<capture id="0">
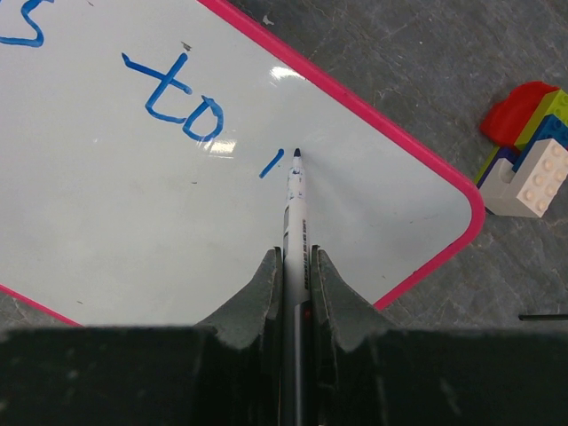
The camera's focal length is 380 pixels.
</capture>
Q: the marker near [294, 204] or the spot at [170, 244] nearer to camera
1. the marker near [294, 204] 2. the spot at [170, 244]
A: 1
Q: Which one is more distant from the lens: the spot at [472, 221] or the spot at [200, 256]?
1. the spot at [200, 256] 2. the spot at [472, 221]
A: 1
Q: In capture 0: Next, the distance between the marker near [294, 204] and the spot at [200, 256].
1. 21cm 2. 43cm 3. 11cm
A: 3
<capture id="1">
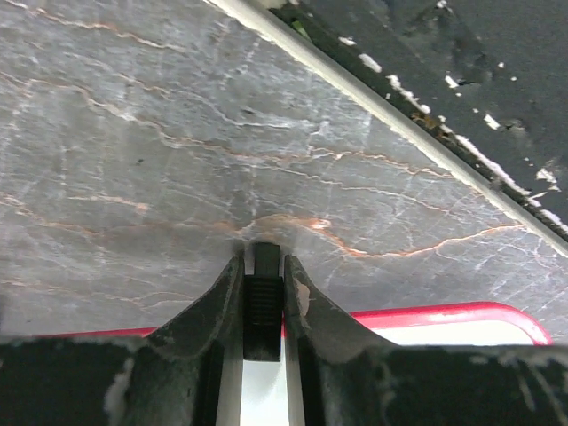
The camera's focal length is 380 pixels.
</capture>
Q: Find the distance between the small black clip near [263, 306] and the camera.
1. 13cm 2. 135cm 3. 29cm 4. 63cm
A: 1
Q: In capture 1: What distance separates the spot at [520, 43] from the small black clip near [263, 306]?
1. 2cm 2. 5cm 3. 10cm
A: 3
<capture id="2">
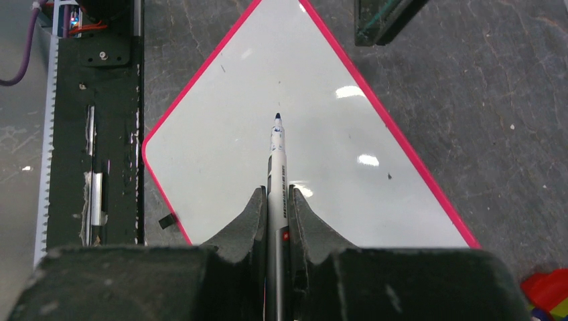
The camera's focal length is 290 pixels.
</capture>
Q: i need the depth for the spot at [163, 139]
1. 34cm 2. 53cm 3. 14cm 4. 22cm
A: 1
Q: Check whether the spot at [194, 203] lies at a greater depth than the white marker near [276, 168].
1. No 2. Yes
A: 2
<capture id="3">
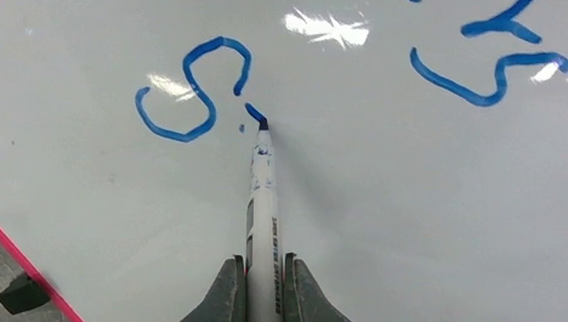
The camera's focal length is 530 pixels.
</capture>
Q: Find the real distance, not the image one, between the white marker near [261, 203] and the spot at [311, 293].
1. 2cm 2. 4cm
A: 2
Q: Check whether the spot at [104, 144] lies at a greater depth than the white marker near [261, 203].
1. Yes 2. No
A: 1
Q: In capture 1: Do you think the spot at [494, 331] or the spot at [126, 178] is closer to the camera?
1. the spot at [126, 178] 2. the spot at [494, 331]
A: 1
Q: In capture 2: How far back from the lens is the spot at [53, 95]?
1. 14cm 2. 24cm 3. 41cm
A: 3
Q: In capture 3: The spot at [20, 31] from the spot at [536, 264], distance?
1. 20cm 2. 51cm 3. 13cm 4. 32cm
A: 1
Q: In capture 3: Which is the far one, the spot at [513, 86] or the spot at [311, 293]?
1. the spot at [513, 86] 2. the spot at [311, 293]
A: 1
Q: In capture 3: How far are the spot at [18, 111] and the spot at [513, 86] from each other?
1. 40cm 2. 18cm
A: 2
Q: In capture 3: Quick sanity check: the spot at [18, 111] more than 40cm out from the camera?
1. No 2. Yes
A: 1
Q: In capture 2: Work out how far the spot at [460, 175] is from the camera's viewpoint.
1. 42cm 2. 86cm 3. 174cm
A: 1
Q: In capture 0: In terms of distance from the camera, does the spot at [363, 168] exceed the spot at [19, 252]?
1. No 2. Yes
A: 1
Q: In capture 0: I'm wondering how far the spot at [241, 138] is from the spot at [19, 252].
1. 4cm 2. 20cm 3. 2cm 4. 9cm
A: 2
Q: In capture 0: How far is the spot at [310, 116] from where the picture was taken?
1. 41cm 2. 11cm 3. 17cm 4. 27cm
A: 3
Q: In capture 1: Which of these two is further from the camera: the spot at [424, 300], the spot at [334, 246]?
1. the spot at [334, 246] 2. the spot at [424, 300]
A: 2
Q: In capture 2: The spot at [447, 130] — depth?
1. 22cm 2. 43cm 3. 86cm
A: 2
